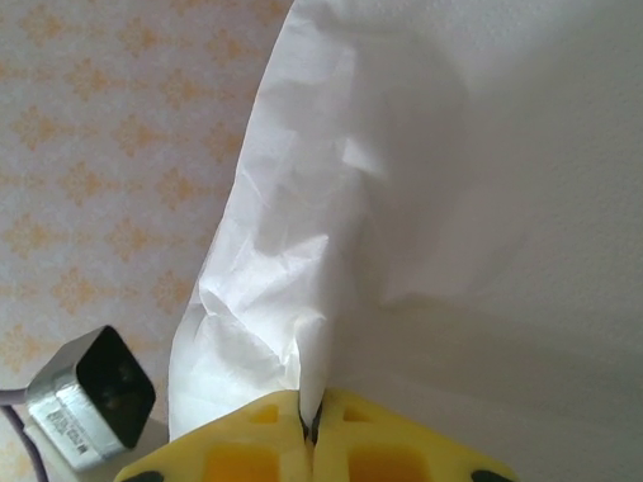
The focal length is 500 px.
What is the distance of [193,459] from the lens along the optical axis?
0.07 meters

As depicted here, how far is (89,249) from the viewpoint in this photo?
0.65 m

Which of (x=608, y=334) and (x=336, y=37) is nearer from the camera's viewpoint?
(x=336, y=37)

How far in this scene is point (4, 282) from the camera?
0.62 meters

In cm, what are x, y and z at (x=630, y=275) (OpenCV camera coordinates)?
(12.9, 1.5, 20.8)

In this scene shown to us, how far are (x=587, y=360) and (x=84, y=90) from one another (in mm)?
677

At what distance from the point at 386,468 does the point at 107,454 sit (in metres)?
0.16

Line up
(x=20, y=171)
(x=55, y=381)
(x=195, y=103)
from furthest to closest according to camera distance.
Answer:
(x=195, y=103) > (x=20, y=171) > (x=55, y=381)

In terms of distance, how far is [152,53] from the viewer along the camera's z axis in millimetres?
690

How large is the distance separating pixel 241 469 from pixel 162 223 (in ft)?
2.10

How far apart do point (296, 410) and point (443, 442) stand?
0.078 feet

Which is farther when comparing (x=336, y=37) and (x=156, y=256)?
(x=156, y=256)

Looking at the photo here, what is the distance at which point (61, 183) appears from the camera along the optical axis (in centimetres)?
64.6

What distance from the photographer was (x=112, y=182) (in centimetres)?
66.3

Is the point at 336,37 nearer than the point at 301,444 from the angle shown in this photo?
No

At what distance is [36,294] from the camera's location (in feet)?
2.07

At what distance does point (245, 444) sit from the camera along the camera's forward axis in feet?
0.24

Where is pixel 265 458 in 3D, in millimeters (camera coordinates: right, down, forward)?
(-8, 31, 72)

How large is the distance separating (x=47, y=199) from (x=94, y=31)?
0.24 m

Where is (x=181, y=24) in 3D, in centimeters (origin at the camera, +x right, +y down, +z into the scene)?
(-20.2, -31.3, 70.3)

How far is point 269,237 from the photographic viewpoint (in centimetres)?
12.9

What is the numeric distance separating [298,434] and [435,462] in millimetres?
20

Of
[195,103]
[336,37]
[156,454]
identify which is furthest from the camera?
[195,103]
